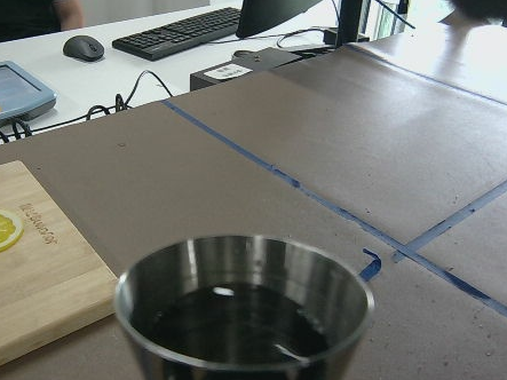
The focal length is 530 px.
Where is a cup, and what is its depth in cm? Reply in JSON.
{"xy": [243, 327], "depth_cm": 13.3}
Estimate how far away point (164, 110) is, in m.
0.728
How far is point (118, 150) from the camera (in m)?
0.629
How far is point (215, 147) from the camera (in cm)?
64.2
